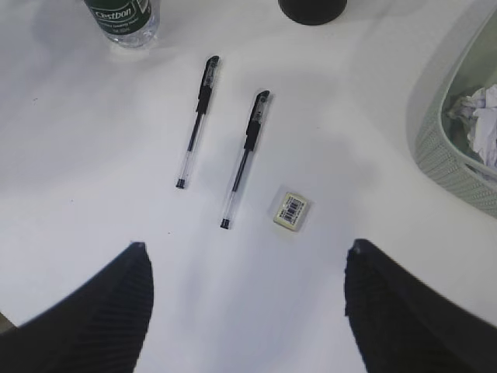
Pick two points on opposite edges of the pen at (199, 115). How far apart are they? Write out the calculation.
True size ≈ 14.9 cm
Edge pixels: (182, 188), (214, 56)
Size in the image = √((214 − 182)² + (188 − 56)²) = 136 px
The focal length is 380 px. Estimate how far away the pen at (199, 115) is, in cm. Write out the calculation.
Depth = focal length × true size / size in the image = 380 × 14.9 / 136 = 41.6 cm
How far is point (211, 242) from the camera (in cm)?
36.6
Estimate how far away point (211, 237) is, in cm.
36.7
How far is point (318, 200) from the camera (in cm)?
37.3
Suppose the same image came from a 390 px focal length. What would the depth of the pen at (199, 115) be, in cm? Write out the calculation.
Depth = focal length × true size / size in the image = 390 × 14.9 / 136 = 42.7 cm
